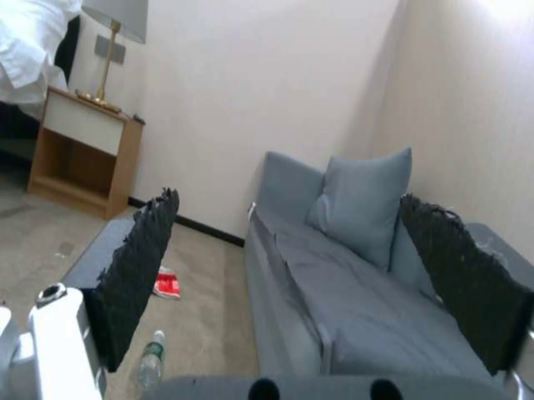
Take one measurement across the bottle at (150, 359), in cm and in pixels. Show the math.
True size ≈ 5.7 cm
Edges: (140, 358), (163, 362)
Size in the image = √((163 - 140)² + (362 - 358)²) = 23 px
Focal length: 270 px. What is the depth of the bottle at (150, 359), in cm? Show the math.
Depth = focal length · true size / size in the image = 270 · 5.7 / 23 = 66.9 cm
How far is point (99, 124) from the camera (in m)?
1.429
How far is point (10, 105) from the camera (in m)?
1.304
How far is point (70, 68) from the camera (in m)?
1.730
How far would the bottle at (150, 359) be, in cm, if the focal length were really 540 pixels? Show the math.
Depth = focal length · true size / size in the image = 540 · 5.7 / 23 = 133.8 cm
